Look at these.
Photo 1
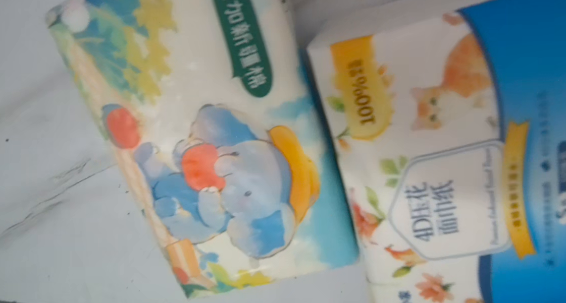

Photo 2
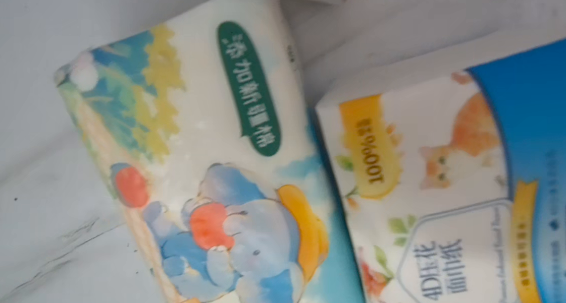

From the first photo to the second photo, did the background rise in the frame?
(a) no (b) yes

(a) no

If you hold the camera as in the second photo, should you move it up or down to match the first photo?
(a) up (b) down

(b) down

